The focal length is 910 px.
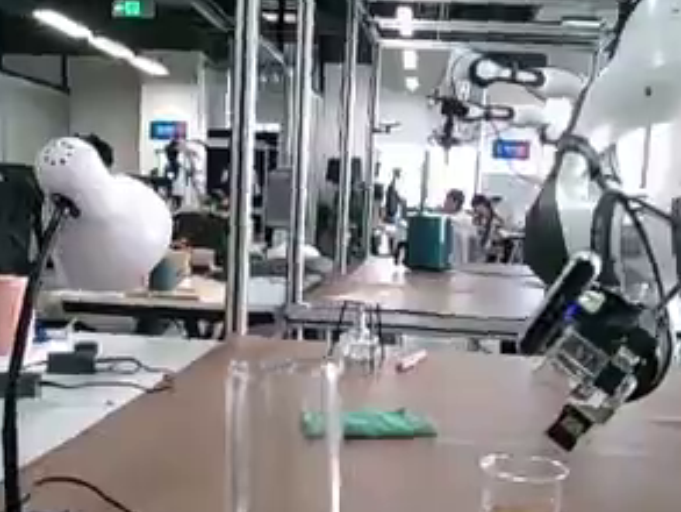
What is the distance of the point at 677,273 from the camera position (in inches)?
37.00

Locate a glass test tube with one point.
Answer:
[287,487]

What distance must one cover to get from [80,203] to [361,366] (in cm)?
106.5

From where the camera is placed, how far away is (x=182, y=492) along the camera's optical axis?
95.8cm

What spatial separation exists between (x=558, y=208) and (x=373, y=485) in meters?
0.371

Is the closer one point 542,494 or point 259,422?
point 259,422

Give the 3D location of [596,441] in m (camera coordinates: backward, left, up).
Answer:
(-1.247, -0.357, -0.259)

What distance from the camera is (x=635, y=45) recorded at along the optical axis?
1014 mm

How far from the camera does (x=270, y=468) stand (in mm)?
138

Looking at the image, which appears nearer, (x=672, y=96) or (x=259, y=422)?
(x=259, y=422)

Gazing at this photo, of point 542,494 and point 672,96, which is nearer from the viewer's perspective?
point 542,494

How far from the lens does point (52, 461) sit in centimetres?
104.2

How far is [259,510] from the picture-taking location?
0.453 ft

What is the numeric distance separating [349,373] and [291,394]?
5.031 ft

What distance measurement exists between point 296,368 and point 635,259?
33.50 inches

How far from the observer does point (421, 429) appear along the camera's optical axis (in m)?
1.245

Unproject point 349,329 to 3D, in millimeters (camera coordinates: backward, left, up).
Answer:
(-1874, -19, -154)

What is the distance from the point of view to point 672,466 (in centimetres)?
113.0
